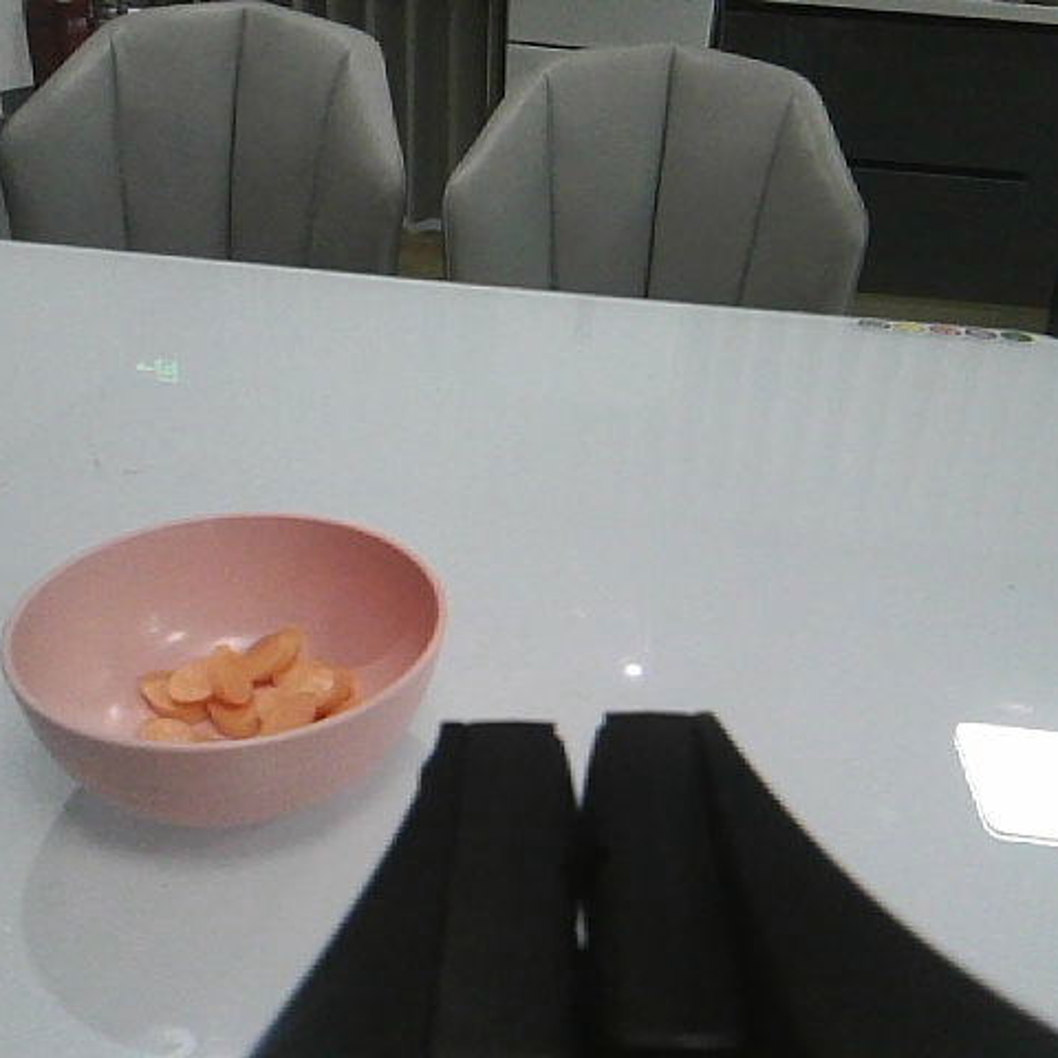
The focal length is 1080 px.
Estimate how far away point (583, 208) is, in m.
1.31
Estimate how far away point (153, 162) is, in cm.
132.6
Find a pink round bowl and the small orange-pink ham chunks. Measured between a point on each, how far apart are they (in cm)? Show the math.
Pink round bowl: at (73, 728), depth ≈ 29.8 cm
Small orange-pink ham chunks: at (243, 686), depth ≈ 39.3 cm
Gap in the image plane ≈ 1.8 cm
Depth gap = 39.3 - 29.8 = 9.5 cm
Straight-line distance = √(gap in the image plane² + depth gap²) = √(1.8² + 9.5²) = 9.7 cm
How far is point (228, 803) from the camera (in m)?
0.32
